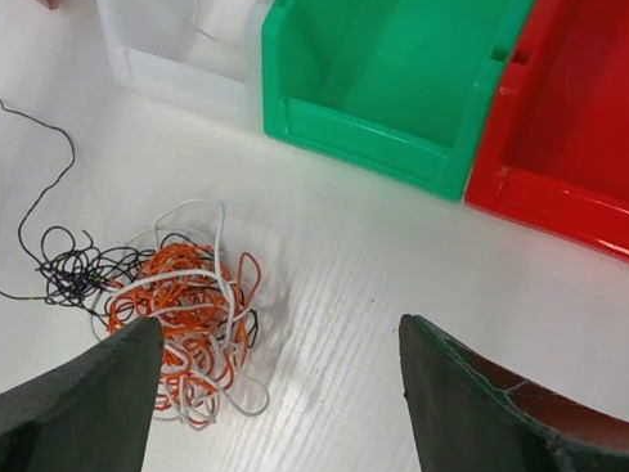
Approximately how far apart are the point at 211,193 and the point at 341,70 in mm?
115

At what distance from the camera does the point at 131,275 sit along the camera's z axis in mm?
351

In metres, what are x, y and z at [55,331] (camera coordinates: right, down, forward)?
(-0.184, 0.068, 0.382)

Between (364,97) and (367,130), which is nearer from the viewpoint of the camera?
(367,130)

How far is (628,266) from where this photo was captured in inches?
11.44

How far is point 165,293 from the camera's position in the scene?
31.1cm

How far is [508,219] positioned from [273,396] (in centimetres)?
16.6

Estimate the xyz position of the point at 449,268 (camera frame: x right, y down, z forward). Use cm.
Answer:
(7.5, 1.8, 31.5)

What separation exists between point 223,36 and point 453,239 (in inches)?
8.35

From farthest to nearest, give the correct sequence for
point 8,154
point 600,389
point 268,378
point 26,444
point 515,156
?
point 8,154, point 268,378, point 515,156, point 600,389, point 26,444

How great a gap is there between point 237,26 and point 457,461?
1.156ft

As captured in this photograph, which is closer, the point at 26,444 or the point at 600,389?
the point at 26,444

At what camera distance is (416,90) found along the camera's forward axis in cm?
34.1

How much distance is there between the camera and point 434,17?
1.139ft

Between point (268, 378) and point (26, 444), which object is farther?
point (268, 378)

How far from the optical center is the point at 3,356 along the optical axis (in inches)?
15.39

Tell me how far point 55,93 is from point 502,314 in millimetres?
360

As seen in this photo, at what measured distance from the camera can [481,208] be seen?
28.6 centimetres

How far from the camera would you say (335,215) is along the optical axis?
341mm

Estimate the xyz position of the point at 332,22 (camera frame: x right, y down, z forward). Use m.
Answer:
(0.010, -0.125, 0.333)

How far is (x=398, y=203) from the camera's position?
0.331 m

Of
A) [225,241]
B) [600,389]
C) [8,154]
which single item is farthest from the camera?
[8,154]

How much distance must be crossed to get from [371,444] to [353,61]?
0.231m
